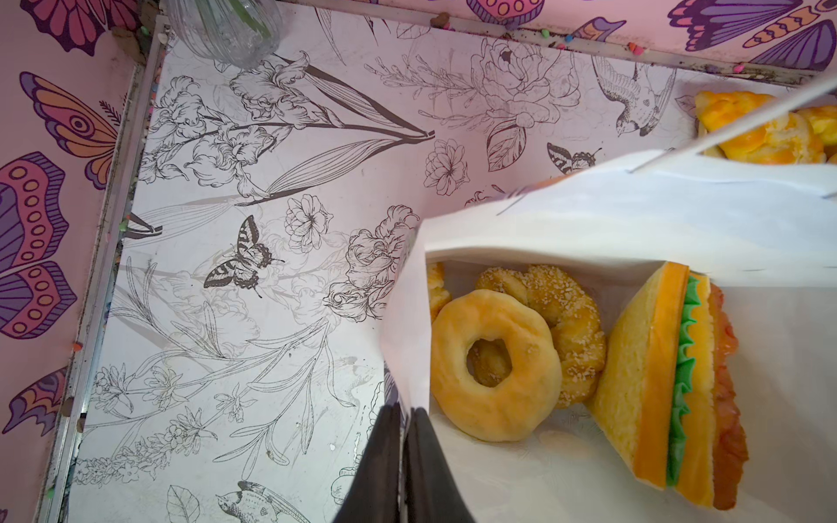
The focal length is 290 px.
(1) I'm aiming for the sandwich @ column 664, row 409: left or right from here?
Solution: right
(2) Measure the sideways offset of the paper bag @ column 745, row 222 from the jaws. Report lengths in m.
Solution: right 0.172 m
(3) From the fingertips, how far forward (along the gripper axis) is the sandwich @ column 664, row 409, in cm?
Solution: about 6.1 cm
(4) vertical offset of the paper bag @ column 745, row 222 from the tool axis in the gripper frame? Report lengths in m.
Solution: up 0.035 m
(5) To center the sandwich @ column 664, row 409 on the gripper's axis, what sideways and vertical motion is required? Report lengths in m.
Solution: right 0.160 m, then down 0.075 m
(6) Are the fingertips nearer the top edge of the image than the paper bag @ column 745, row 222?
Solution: no
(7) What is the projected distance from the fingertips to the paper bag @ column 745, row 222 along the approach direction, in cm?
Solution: about 7.9 cm
